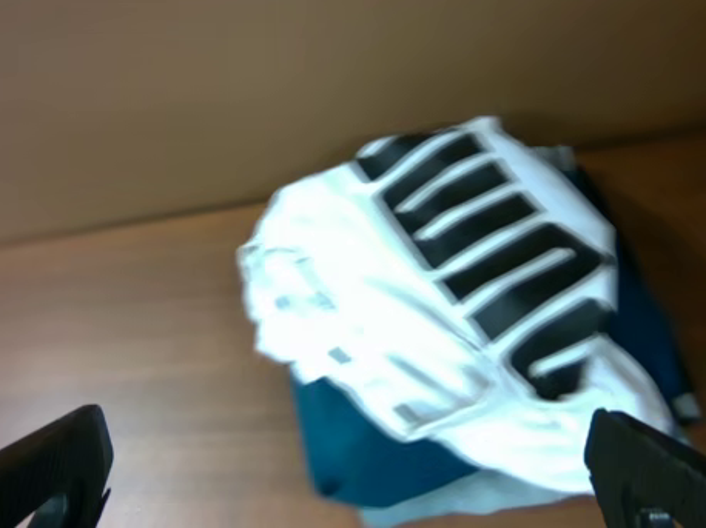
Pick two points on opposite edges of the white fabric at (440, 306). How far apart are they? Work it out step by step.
True size ≈ 20.4 cm
Edge pixels: (393, 168), (497, 470)
Size in the image = √((497 - 393)² + (470 - 168)²) = 319 px
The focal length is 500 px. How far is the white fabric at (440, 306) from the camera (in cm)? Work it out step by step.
Distance from the camera = focal length × true size / size in the image = 500 × 20.4 / 319 = 32.0 cm
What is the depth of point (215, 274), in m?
0.51
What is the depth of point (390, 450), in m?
0.31
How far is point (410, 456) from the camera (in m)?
0.31
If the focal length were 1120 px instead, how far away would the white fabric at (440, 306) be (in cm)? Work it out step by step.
Distance from the camera = focal length × true size / size in the image = 1120 × 20.4 / 319 = 71.6 cm
